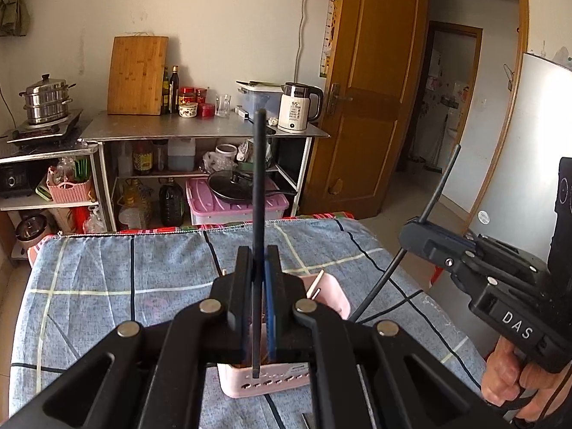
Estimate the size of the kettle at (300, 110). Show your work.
Physical size ≈ 23.4 cm
Opposite edges: (298, 132), (303, 84)
Size in pixels = √((303 - 298)² + (132 - 84)²) = 48 px
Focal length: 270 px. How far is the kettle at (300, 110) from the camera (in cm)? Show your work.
Depth = focal length · physical size / size in pixels = 270 · 23.4 / 48 = 131.6 cm
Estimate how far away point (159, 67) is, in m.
1.238
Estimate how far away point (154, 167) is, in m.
1.433
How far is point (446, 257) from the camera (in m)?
0.120
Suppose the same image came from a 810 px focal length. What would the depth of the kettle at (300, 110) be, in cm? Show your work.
Depth = focal length · physical size / size in pixels = 810 · 23.4 / 48 = 394.9 cm
